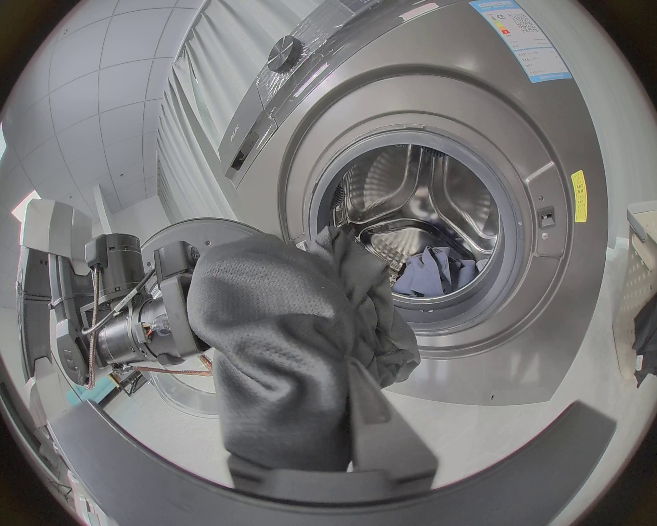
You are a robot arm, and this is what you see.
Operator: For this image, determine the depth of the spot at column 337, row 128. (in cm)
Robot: Approximately 20 centimetres.
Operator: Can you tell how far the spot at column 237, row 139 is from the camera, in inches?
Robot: Approximately 11 inches.
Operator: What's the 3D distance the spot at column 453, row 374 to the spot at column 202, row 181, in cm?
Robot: Approximately 182 centimetres.
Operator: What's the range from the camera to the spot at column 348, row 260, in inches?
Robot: Approximately 5 inches.
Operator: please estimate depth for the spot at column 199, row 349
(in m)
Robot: Approximately 0.08 metres.
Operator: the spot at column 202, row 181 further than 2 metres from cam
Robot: No.
